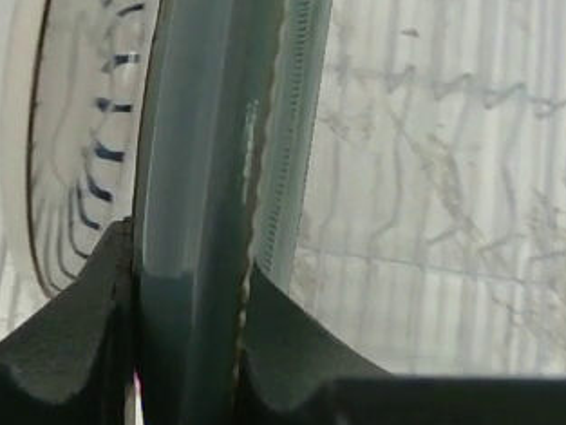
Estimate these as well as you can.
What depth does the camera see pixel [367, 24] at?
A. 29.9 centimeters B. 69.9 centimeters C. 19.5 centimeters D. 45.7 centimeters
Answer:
D. 45.7 centimeters
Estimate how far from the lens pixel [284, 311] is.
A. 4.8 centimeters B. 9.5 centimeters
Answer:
B. 9.5 centimeters
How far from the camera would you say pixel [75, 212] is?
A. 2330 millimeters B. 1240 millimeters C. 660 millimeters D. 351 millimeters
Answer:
D. 351 millimeters
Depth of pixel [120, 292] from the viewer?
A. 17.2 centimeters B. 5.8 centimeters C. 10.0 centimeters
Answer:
C. 10.0 centimeters
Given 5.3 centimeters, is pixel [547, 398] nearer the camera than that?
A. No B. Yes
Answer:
B. Yes
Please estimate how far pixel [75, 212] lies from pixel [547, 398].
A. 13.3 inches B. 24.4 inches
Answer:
A. 13.3 inches
